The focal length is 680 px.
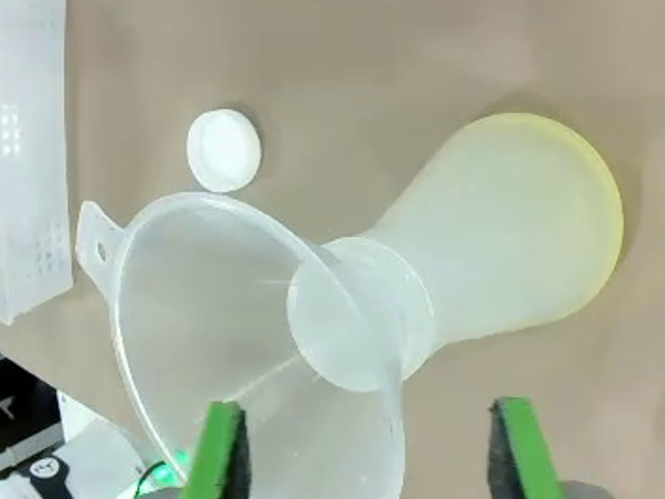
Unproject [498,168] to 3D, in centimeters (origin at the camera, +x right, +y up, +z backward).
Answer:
(6.6, 3.2, -26.3)

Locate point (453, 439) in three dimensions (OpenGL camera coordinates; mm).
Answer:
(72, -114, -392)

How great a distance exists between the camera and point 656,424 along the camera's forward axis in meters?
0.319

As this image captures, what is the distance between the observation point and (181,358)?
0.203 m

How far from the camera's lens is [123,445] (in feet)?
2.653

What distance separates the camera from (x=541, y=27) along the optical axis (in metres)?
0.308

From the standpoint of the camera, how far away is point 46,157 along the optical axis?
524 mm

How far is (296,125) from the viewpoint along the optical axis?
403 millimetres

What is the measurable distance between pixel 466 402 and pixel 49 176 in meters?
0.378

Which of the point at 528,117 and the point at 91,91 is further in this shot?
the point at 91,91

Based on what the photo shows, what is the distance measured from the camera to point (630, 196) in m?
0.304

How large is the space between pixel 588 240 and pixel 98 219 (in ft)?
1.299

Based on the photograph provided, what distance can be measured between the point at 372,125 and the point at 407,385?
155 mm

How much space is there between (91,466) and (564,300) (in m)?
0.671

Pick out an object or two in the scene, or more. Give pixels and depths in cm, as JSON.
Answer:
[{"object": "funnel", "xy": [259, 360], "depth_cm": 21.5}, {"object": "flask", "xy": [513, 236], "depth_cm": 23.8}]

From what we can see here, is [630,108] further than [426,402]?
No

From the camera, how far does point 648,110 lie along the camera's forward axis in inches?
11.38

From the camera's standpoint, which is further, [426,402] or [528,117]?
[426,402]
